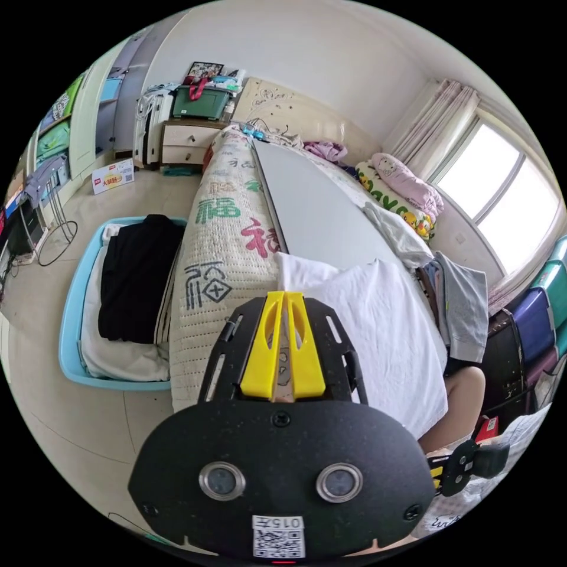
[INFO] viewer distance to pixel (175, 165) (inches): 49.1
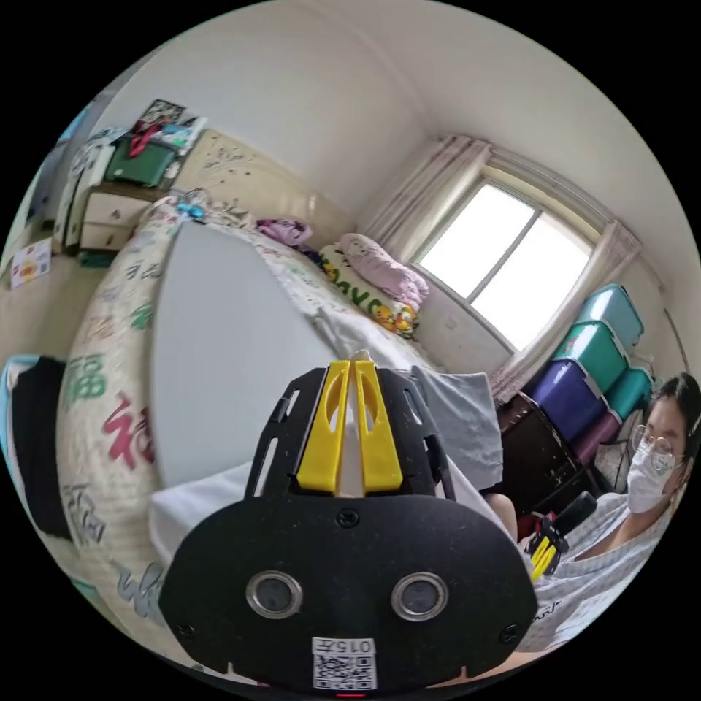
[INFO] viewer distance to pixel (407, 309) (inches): 72.0
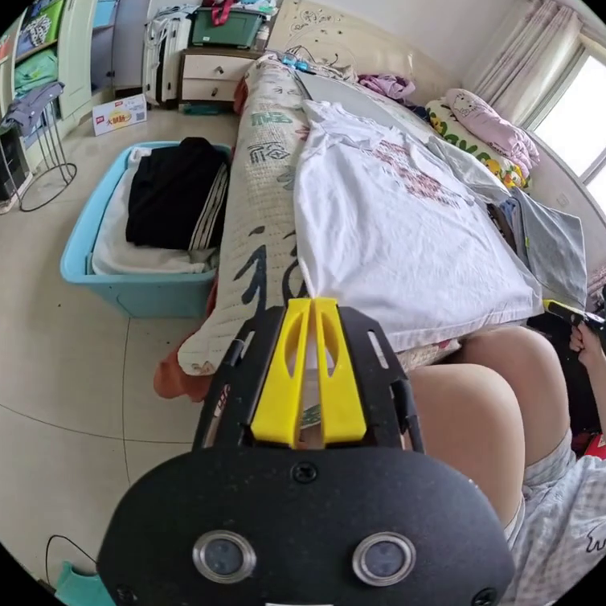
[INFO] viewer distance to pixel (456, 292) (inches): 11.9
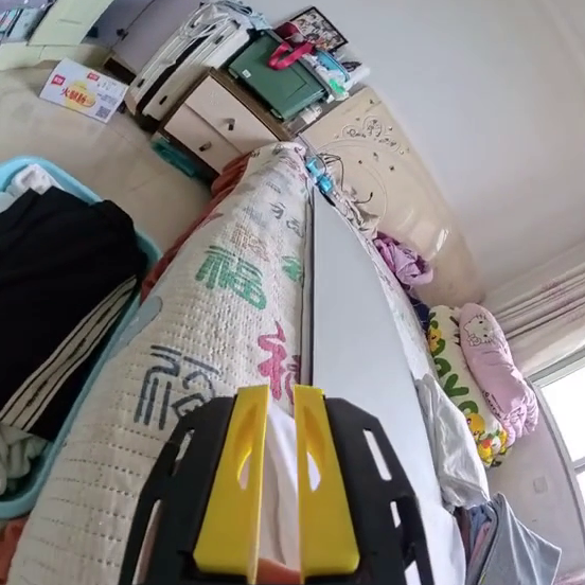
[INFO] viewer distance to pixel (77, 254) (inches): 19.1
